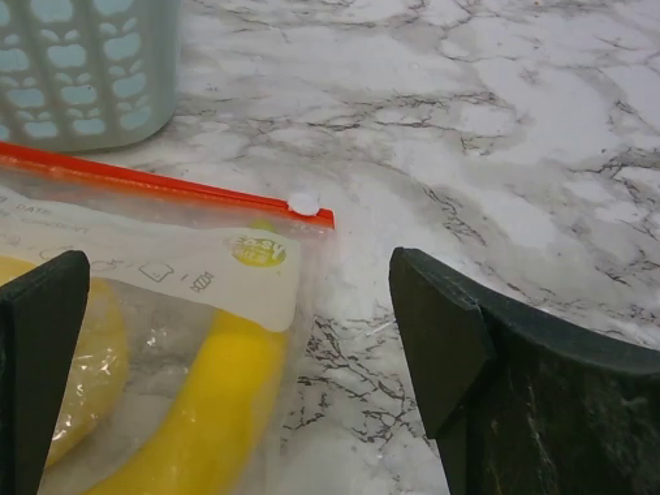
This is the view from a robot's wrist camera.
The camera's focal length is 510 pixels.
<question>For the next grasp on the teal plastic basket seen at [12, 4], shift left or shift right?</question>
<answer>left</answer>
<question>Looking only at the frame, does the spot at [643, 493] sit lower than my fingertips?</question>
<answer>yes</answer>
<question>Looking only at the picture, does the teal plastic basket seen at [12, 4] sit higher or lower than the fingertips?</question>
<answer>higher</answer>
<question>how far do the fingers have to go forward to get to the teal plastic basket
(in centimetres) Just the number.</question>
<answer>8.7</answer>
